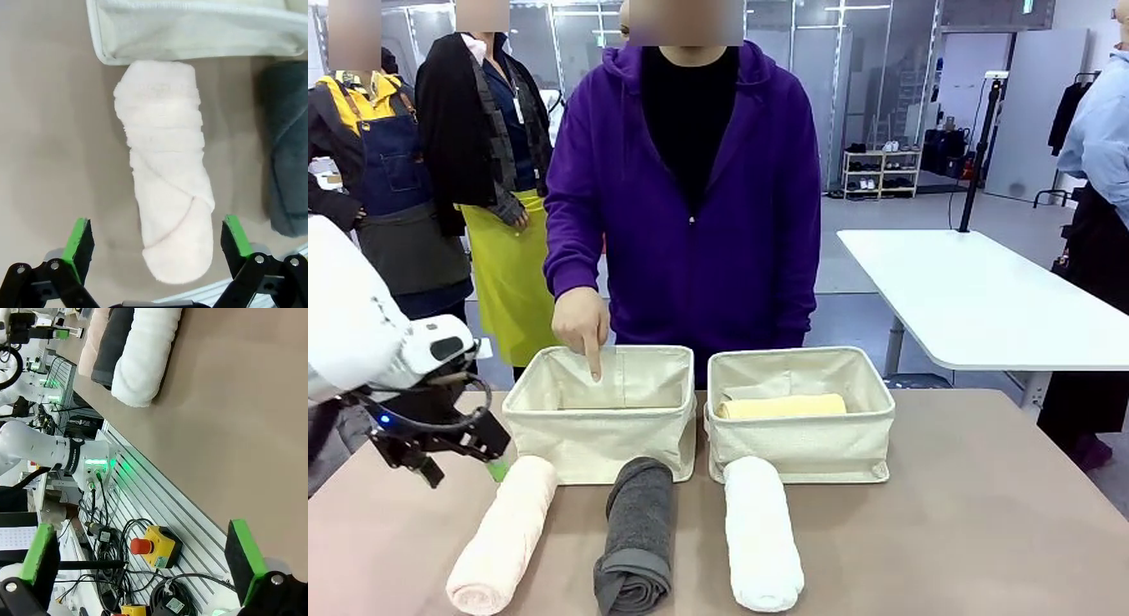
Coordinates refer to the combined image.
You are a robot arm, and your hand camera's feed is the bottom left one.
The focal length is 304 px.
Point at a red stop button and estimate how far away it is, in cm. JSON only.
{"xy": [147, 546], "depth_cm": 65.5}
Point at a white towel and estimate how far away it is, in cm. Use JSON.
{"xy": [148, 350], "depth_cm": 49.4}
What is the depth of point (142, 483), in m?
0.86
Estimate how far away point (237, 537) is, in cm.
12.1
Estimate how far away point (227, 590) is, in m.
0.52
